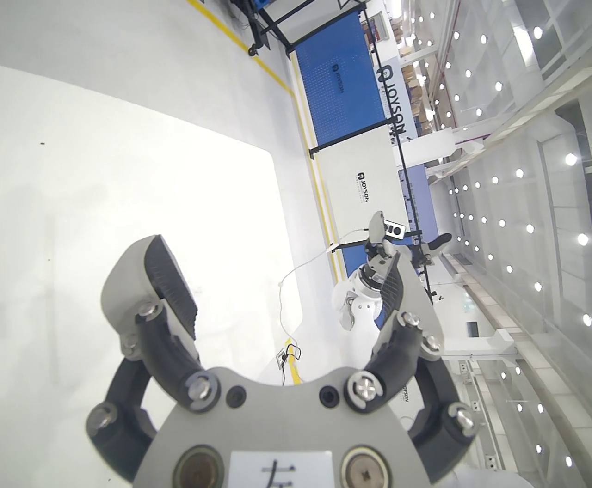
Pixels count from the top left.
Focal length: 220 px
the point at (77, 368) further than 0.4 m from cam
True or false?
False.

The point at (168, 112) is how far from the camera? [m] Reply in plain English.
Looking through the camera, the point at (168, 112) is about 1.23 m away.

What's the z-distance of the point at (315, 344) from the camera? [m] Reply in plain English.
The camera depth at the point at (315, 344) is 2.56 m.

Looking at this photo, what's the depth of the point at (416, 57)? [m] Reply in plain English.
Looking through the camera, the point at (416, 57) is about 5.32 m away.

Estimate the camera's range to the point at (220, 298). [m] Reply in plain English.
The depth of the point at (220, 298) is 0.46 m.

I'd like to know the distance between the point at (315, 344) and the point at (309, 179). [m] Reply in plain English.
As the crow flies, the point at (315, 344) to the point at (309, 179) is 2.15 m.

